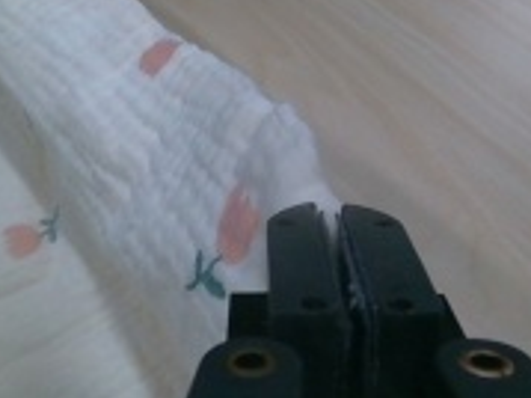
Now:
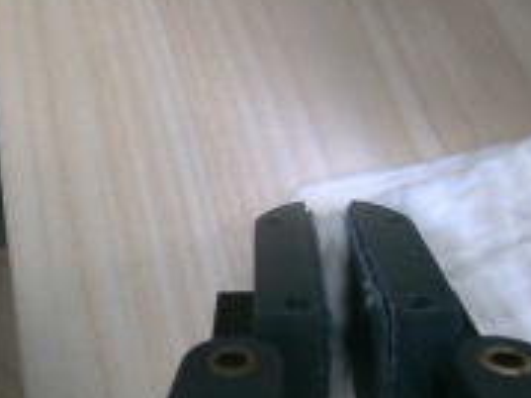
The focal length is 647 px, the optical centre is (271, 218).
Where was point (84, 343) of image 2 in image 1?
out of view
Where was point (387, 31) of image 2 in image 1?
out of view
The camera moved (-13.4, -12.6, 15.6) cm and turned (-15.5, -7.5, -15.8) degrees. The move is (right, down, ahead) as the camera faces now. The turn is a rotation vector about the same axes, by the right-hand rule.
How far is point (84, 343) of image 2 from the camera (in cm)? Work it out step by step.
Same point in image 1: out of view, so can't triangulate
Depth by eye ~ 11.6 cm
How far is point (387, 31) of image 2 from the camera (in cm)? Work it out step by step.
Same point in image 1: out of view, so can't triangulate
Depth by eye ~ 14.0 cm
